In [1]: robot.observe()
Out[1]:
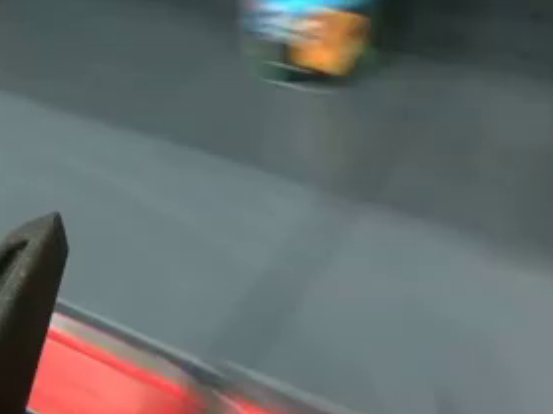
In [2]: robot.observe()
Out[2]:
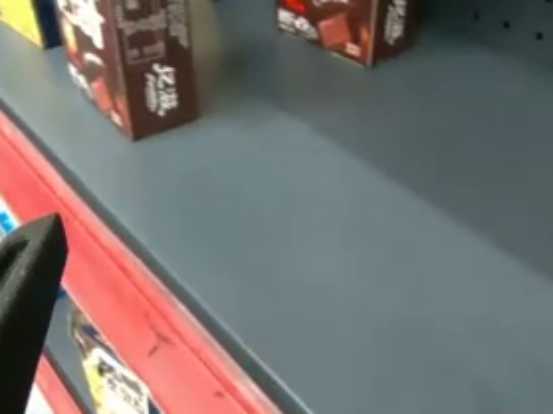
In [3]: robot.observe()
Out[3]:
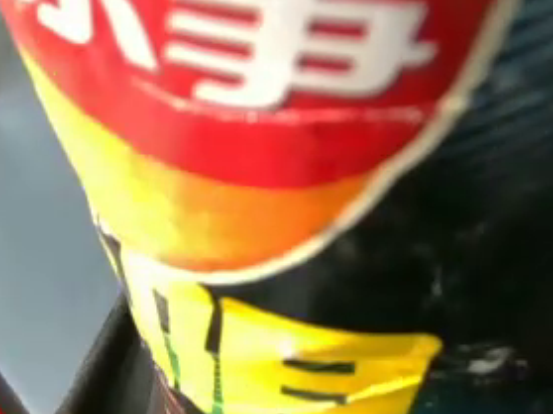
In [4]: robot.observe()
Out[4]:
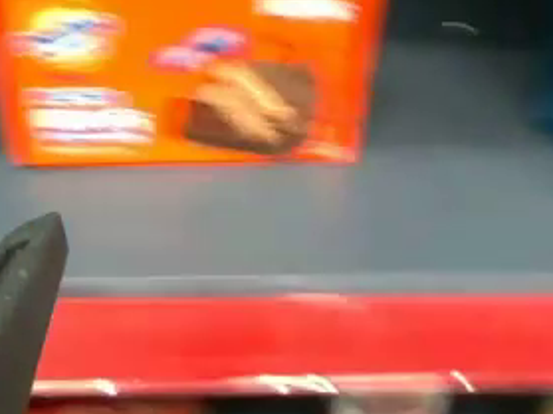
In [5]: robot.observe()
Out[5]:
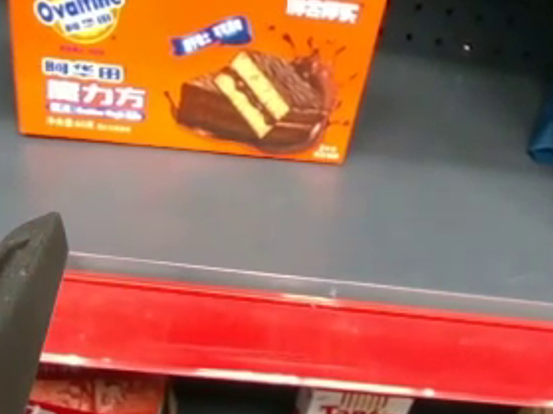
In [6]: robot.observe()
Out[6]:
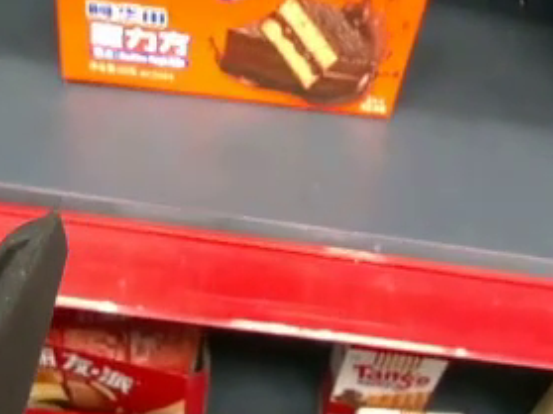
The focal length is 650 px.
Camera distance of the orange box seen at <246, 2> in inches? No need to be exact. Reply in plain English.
The orange box seen at <246, 2> sits about 12 in away.
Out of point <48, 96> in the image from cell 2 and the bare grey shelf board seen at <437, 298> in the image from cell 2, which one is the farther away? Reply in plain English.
Point <48, 96> in the image from cell 2 is further.
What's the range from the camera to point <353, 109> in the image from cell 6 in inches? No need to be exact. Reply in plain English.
About 14 in.
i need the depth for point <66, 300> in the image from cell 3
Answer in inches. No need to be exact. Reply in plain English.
About 13 in.
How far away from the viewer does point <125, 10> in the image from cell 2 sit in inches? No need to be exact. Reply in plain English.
That's 14 in.
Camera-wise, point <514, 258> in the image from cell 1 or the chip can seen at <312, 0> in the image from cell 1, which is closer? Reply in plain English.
That would be point <514, 258> in the image from cell 1.
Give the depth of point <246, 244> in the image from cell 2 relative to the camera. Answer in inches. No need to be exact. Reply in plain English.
The depth is 13 in.
